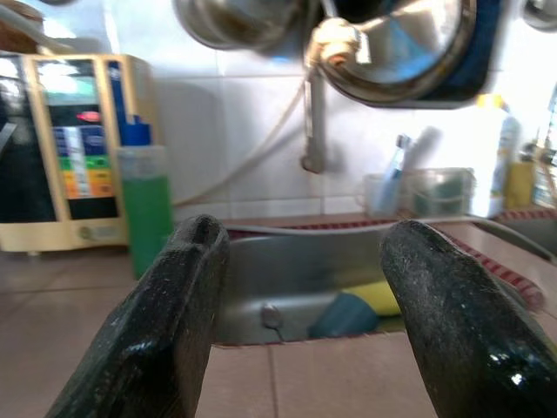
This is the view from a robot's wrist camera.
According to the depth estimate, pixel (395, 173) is 0.65 metres from the camera.
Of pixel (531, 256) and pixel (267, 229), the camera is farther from pixel (267, 229).
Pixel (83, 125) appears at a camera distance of 0.47 metres.
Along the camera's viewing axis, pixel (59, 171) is 0.48 metres out.
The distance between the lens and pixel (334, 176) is 0.70 metres.
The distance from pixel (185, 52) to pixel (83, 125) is 0.25 metres.
